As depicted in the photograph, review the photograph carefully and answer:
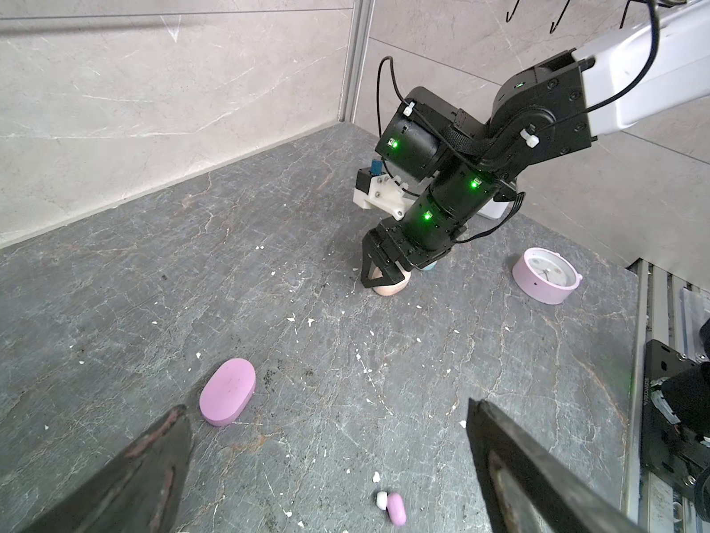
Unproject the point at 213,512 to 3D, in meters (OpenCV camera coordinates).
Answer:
(-0.118, 0.191, 0.246)

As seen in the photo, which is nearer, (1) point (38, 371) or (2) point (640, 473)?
(1) point (38, 371)

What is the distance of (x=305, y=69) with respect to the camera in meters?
0.652

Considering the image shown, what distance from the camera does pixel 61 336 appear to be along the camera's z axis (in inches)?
11.88

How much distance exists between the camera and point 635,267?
63.2 centimetres

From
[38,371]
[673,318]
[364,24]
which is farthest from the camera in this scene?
[364,24]

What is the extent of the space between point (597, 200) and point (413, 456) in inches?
23.95

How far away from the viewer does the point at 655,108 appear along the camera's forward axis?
21.8cm

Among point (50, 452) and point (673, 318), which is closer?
point (50, 452)

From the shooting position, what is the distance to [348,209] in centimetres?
54.8

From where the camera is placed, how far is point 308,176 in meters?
0.590

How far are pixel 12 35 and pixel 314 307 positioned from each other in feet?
1.466

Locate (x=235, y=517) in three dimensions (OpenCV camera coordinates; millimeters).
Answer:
(-100, 195, 248)

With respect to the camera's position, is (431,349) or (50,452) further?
(431,349)

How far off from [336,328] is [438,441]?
6.20 inches

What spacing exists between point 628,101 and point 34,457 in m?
0.534

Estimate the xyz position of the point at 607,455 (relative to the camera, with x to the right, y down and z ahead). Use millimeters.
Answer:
(273, 191, 353)

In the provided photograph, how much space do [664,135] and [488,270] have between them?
0.363 m

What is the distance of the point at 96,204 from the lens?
44.2 centimetres

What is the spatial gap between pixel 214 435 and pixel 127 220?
331mm

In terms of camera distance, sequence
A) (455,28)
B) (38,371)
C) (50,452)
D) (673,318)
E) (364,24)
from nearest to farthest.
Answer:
1. (50,452)
2. (38,371)
3. (673,318)
4. (455,28)
5. (364,24)

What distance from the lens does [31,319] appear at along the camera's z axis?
306mm

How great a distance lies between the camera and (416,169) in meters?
0.301
